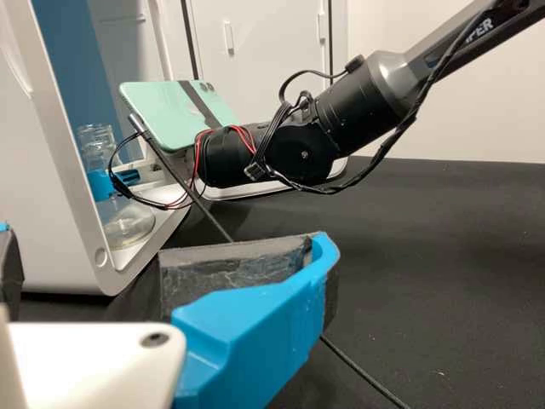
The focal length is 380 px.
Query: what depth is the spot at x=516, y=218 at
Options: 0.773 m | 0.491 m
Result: 0.491 m
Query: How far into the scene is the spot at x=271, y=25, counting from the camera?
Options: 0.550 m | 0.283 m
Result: 0.550 m
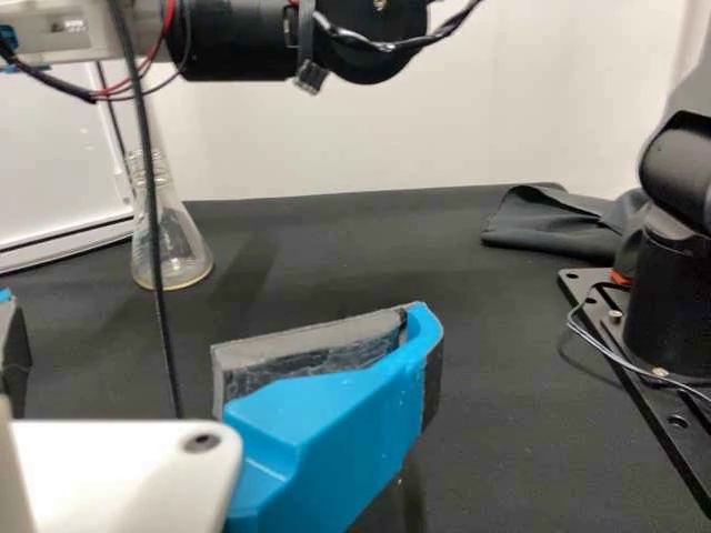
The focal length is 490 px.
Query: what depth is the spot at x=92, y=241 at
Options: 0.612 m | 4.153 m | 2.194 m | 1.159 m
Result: 0.612 m
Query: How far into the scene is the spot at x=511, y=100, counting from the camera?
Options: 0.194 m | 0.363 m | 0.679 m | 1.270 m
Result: 0.679 m
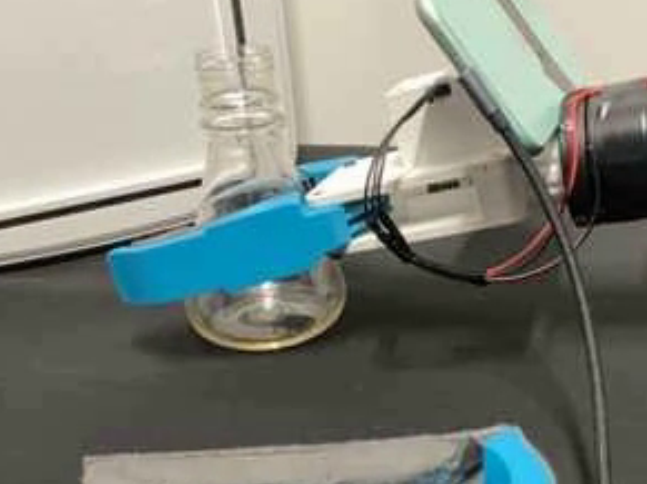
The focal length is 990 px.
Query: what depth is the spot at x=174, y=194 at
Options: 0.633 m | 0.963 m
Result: 0.633 m
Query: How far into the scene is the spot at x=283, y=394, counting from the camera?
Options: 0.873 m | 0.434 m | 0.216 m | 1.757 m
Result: 0.434 m
